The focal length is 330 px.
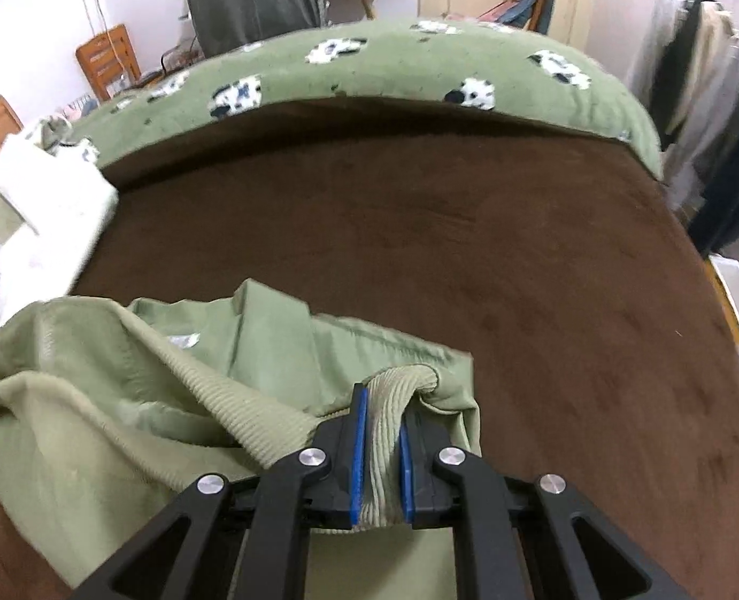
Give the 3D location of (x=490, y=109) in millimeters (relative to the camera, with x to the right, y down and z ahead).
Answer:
(202, -325, 466)

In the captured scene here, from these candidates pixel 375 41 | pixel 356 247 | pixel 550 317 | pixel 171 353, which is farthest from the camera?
pixel 375 41

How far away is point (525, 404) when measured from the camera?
0.942 feet

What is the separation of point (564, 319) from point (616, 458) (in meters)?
0.170

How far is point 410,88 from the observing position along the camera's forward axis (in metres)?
0.448

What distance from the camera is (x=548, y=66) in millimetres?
446

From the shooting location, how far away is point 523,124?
19.25 inches

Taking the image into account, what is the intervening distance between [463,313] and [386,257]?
0.114m

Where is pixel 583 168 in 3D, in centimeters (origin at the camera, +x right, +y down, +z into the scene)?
(37.1, -23.4, 45.8)

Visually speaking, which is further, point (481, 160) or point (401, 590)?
point (481, 160)

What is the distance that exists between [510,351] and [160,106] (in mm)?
708

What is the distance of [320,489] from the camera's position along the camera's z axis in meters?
0.069

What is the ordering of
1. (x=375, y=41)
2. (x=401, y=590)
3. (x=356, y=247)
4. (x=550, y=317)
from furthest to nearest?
(x=375, y=41) > (x=356, y=247) > (x=550, y=317) > (x=401, y=590)

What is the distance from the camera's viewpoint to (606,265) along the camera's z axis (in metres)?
0.363

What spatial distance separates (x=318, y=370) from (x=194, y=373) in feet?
0.557

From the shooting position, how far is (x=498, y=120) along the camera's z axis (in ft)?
1.600

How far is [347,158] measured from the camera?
0.496 m

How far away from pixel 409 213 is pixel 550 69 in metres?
0.436

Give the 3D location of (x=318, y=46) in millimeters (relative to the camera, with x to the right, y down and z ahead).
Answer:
(-96, -468, 472)

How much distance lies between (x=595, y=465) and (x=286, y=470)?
1.074 feet

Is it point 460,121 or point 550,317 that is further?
point 460,121

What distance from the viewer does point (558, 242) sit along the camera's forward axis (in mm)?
388

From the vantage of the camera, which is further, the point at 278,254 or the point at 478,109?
the point at 478,109
